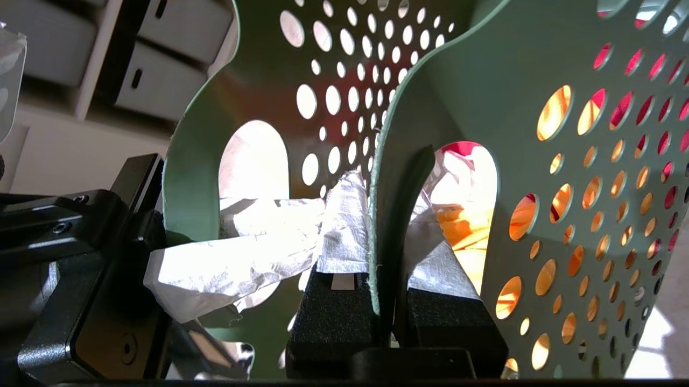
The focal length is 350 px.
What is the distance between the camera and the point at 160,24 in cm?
134.1

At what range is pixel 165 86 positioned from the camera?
145.6 centimetres

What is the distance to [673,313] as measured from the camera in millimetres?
531
